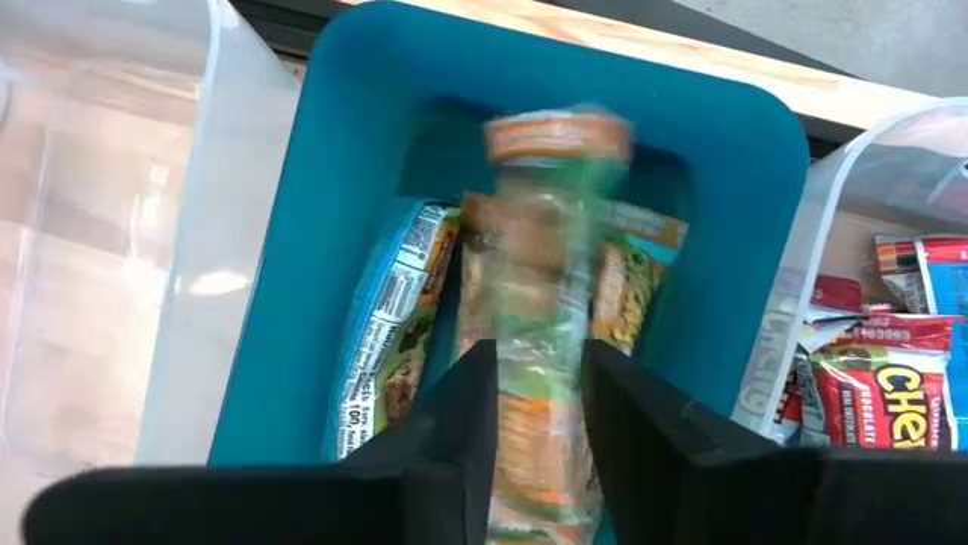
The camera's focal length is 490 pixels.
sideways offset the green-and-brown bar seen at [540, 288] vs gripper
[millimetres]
right: 4mm
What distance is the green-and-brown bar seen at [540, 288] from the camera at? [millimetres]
146mm
